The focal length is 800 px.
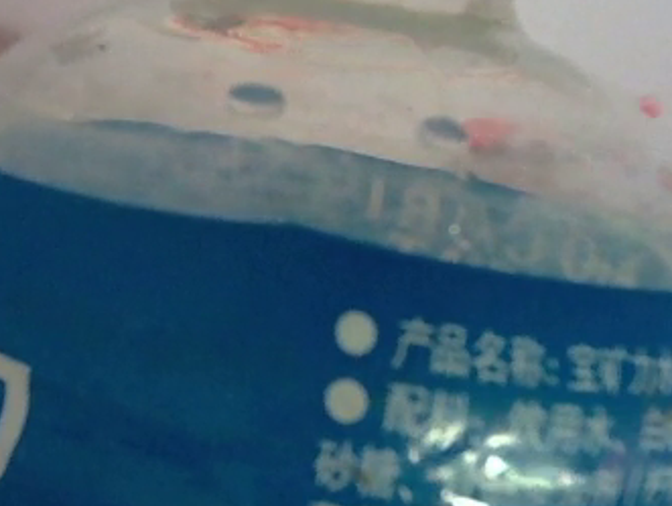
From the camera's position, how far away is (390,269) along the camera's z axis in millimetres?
57

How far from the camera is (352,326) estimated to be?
0.055m

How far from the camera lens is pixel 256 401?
54mm

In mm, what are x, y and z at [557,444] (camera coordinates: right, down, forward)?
(15, 13, 58)

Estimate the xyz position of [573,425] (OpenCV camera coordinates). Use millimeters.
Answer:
(16, 12, 59)

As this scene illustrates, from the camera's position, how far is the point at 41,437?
5.6 centimetres

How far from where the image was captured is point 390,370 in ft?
0.180

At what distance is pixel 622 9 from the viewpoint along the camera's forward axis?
345mm

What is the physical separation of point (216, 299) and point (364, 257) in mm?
11

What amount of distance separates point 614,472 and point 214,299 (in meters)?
0.032

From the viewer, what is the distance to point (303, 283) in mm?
55

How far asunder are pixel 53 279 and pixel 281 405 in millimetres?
19

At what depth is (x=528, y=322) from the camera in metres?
0.059

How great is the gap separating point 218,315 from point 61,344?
0.012m

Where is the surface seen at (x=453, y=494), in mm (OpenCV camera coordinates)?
(8, 16, 55)

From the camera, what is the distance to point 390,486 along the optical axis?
54mm

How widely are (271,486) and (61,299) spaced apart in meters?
0.020
